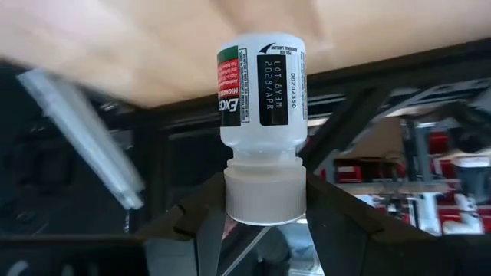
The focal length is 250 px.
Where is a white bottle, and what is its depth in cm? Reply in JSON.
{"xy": [261, 60], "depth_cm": 8.2}
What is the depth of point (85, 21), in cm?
13.2
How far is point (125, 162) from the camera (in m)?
0.25
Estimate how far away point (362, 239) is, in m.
0.06
